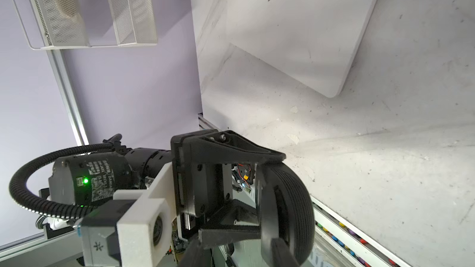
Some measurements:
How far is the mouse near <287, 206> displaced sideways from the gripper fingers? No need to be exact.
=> Right by 0.03 metres.
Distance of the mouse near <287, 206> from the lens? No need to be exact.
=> Roughly 0.13 metres.
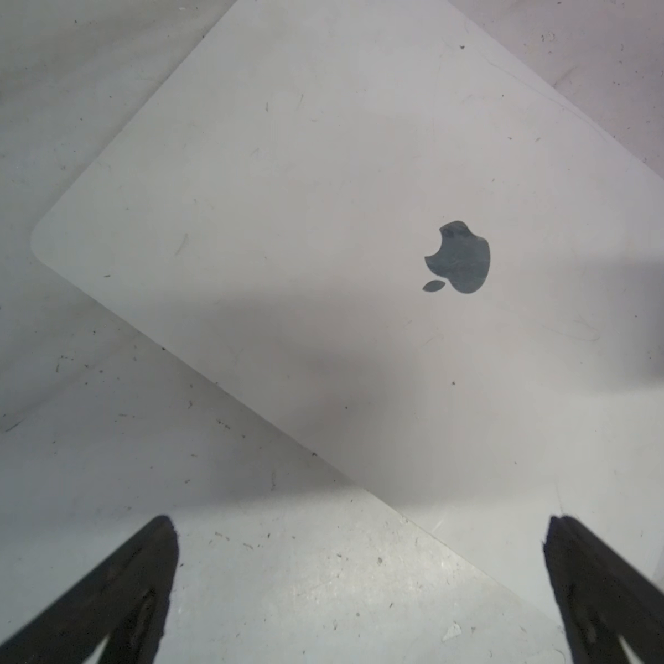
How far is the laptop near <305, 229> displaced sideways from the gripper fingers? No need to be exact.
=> Left by 0.03 metres.
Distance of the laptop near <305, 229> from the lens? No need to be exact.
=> Roughly 0.17 metres.
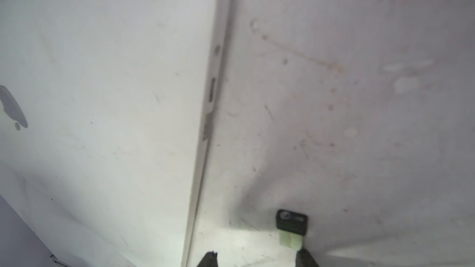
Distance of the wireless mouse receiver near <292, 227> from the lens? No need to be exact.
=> Roughly 0.09 metres.
